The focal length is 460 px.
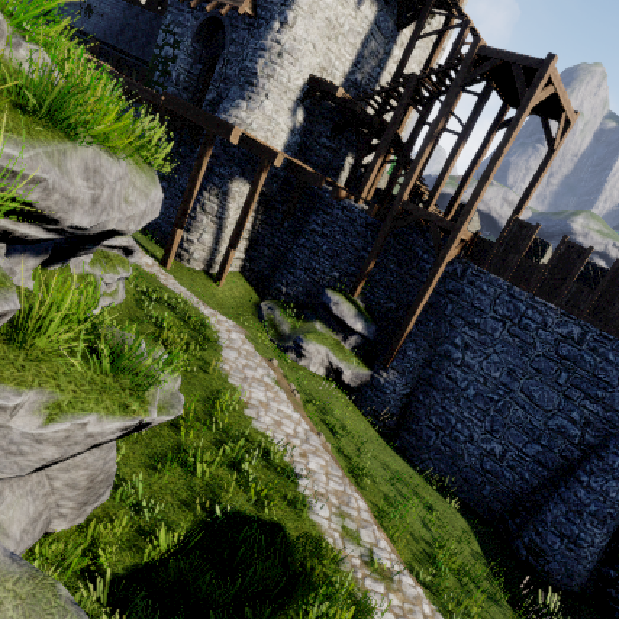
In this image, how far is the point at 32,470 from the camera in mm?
4773

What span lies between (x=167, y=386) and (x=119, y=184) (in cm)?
400

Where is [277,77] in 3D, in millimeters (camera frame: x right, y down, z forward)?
(-1165, -9495, 21122)

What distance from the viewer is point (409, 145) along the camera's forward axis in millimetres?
21267

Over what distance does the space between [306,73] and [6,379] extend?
20.1 m

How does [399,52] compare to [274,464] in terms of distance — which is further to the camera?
[399,52]

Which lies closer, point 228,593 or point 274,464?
point 228,593

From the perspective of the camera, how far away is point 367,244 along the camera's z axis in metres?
20.1

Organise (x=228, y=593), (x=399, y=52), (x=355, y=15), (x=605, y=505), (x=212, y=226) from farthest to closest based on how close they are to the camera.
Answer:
1. (x=399, y=52)
2. (x=355, y=15)
3. (x=212, y=226)
4. (x=605, y=505)
5. (x=228, y=593)

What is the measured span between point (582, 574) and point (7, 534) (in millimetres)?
15045

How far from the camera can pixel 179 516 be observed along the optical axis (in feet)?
22.5

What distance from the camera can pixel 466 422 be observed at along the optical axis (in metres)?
16.9

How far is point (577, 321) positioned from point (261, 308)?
1252cm

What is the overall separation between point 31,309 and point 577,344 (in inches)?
601

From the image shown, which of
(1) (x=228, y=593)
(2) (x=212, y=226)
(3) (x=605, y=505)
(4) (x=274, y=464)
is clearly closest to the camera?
(1) (x=228, y=593)

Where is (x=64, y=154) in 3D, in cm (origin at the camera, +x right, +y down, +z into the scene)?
(-254, -158, 551)

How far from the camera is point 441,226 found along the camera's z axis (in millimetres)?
17452

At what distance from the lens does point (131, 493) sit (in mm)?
6721

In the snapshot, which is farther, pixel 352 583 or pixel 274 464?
pixel 274 464

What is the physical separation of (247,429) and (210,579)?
13.4ft

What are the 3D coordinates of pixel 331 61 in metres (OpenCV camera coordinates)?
(1.15, -10.99, 22.64)

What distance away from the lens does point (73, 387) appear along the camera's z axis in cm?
505

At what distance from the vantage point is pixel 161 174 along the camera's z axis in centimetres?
2438
